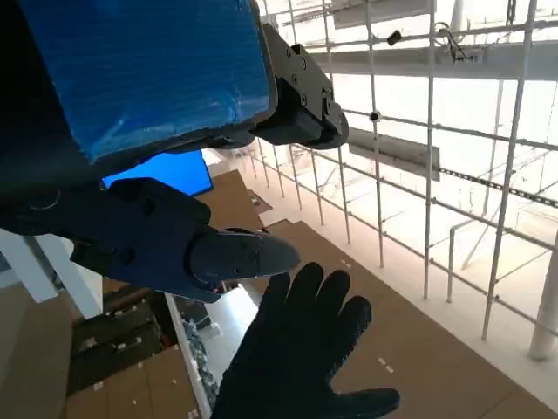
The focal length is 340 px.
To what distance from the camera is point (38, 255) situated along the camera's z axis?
35.10 inches

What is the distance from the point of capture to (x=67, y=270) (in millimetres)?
902

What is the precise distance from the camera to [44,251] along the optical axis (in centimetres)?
86.7

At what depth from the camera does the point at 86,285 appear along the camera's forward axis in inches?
37.16

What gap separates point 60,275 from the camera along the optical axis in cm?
90.0

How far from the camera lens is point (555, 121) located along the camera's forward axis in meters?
2.27

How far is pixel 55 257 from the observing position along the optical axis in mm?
878

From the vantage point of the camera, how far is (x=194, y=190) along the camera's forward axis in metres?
1.23

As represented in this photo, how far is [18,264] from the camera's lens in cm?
85.3
